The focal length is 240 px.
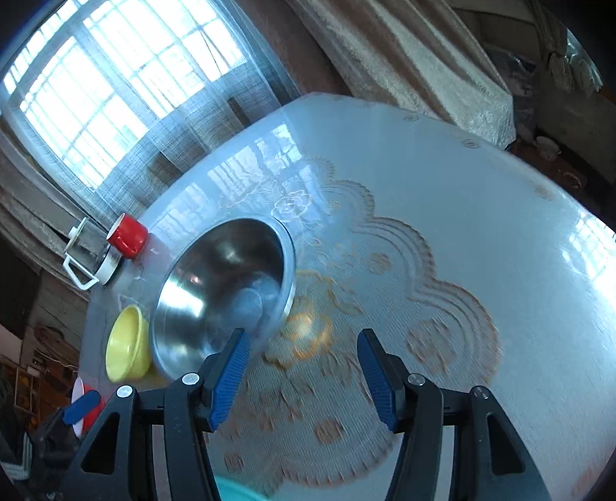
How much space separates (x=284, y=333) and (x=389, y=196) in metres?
0.178

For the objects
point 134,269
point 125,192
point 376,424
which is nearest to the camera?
point 376,424

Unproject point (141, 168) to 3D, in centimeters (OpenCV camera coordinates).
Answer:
(-68.2, -42.8, 76.8)

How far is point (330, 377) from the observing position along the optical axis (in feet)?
0.553

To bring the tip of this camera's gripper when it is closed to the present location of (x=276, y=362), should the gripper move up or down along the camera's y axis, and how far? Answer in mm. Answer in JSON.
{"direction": "down", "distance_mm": 44}

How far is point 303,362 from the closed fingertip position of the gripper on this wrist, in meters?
0.068

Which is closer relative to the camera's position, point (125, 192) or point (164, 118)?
point (164, 118)

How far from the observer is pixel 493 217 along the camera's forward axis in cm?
16.9

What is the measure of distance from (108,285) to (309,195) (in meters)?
0.602

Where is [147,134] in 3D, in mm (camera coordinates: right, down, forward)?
(-633, -549, 694)

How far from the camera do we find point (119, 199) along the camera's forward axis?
77.0 cm

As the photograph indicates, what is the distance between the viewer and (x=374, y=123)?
0.334m

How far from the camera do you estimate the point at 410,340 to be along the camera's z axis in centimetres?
15.7

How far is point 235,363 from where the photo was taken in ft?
0.305

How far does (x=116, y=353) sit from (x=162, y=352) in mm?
176

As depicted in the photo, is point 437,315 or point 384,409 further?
point 437,315

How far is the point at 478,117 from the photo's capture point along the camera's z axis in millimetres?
636

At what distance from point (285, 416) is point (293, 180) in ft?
0.977

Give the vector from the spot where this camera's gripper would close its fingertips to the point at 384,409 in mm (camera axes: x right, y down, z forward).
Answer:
(28, 14, -58)

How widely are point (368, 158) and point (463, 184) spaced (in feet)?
0.436

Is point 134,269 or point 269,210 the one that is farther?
point 134,269

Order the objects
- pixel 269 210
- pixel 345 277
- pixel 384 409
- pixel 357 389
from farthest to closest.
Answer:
pixel 269 210 > pixel 345 277 > pixel 357 389 > pixel 384 409

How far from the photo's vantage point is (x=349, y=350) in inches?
6.86

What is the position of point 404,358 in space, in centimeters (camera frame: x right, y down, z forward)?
(7.4, 6.5, 15.2)

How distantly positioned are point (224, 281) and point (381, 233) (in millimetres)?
171

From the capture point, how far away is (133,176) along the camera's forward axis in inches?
29.88

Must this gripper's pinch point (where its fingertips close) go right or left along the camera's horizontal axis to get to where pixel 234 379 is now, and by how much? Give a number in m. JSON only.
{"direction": "left", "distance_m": 0.030}
